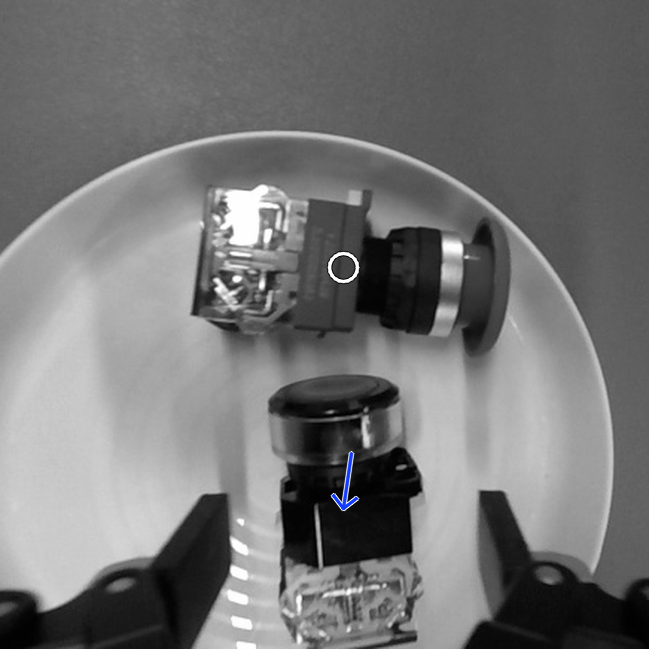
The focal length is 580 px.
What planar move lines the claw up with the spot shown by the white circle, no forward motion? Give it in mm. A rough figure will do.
Left by 2 millimeters, up by 71 millimeters

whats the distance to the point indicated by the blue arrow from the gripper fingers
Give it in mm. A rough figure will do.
22 millimeters

